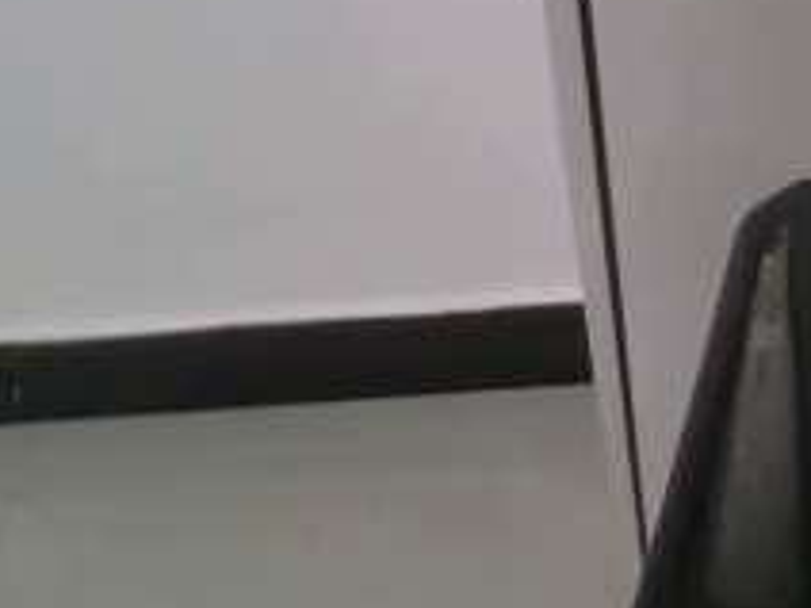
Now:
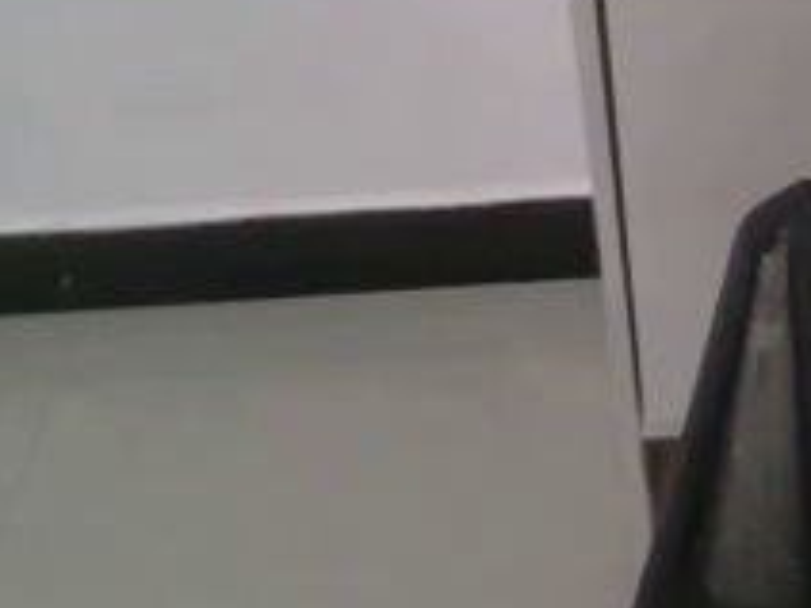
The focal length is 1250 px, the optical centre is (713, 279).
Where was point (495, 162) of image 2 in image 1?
[486, 269]
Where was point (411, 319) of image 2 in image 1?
[394, 436]
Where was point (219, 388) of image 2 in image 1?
[183, 516]
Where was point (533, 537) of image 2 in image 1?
out of view
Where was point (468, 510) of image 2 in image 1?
out of view
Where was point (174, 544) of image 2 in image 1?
out of view
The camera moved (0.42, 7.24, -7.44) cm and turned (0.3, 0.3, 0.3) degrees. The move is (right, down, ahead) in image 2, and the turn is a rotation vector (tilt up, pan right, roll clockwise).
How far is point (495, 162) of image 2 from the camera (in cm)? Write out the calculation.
Match in image 1: (486, 269)
Lens distortion: small
With the camera's turn undone = (486, 269) rotated by (-0.3, -0.3, -0.3) degrees = (479, 277)
Disparity in y = 277 − 162 = 115 px
Pixels from centre = 277 − 279 = -2 px
Depth = (focal length × move down − pixels from centre × move ahead) ÷ disparity = (1250 × 7.24 − (-2) × (-7.44)) ÷ 115 = (9050 − 14.88) ÷ 115 = 9035.12 ÷ 115 = 78.6 cm
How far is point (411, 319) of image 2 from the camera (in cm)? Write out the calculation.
Match in image 1: (394, 436)
Lens distortion: small
With the camera's turn undone = (394, 436) rotated by (-0.3, -0.3, -0.3) degrees = (388, 445)
Disparity in y = 445 − 319 = 126 px
Pixels from centre = 445 − 279 = 166 px
Depth = (focal length × move down − pixels from centre × move ahead) ÷ disparity = (1250 × 7.24 − 166 × (-7.44)) ÷ 126 = (9050 − (-1235.04)) ÷ 126 = 10285.04 ÷ 126 = 81.6 cm
